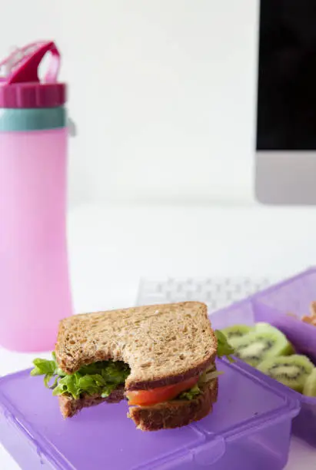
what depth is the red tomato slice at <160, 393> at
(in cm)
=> 70 centimeters
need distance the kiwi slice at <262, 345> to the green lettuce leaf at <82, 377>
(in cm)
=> 17 centimeters
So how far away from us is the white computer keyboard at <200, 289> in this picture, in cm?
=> 104 centimeters
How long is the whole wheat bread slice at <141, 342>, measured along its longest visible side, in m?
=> 0.12 meters
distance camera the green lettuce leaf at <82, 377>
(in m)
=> 0.73 meters
